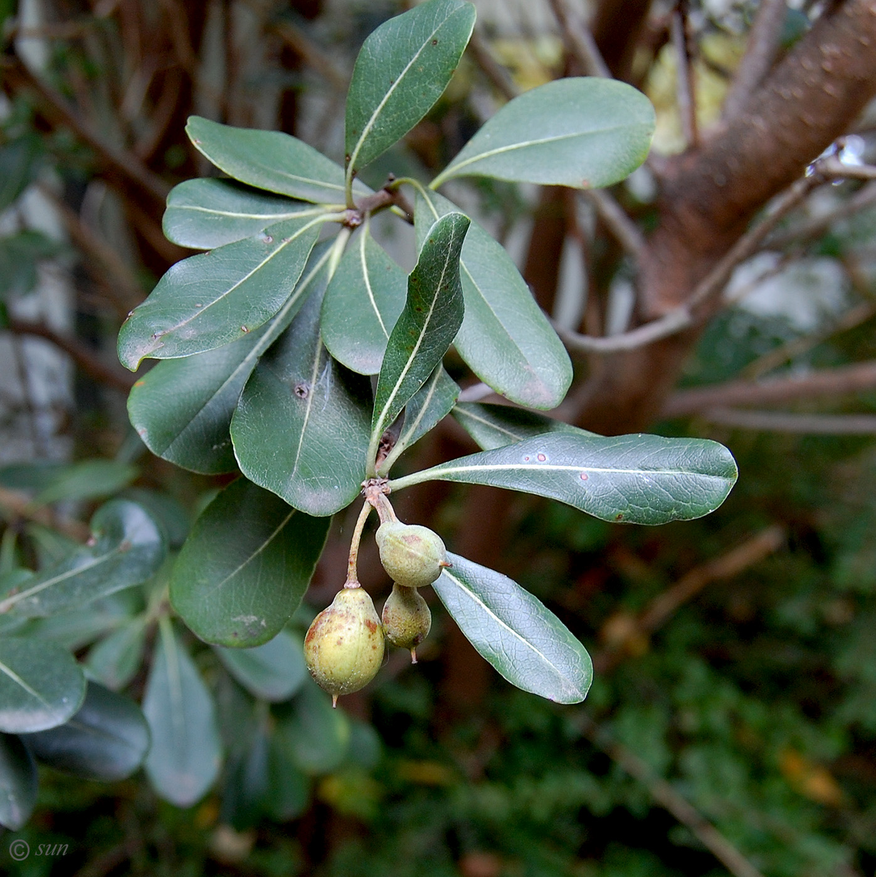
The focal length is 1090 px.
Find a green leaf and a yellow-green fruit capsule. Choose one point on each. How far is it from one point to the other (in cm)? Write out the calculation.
Green leaf: pixel (603, 475), depth ≈ 19.2 cm
Yellow-green fruit capsule: pixel (345, 644), depth ≈ 17.8 cm
Difference across the image ≈ 5.2 cm
Depth difference = 19.2 - 17.8 = 1.4 cm
Total distance = √(difference across the image² + depth difference²) = √(5.2² + 1.4²) = 5.4 cm
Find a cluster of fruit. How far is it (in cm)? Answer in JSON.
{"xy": [359, 619], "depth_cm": 18.1}
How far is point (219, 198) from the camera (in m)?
0.214
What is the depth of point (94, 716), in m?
0.255
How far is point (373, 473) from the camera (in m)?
0.194
